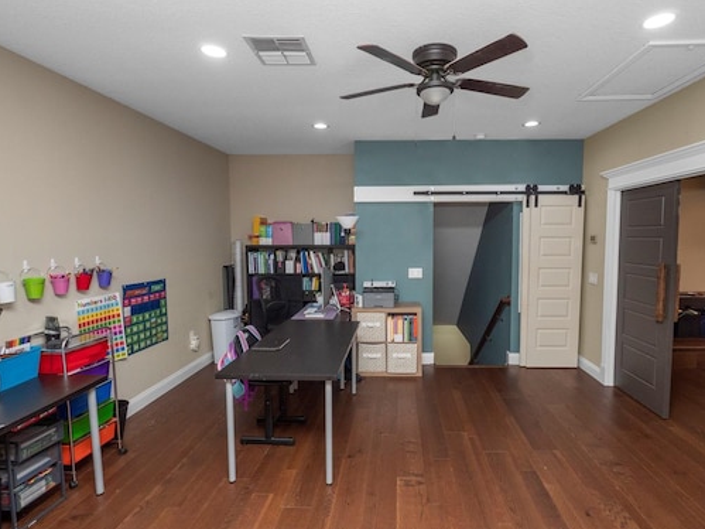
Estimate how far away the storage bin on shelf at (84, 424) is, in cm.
247.5
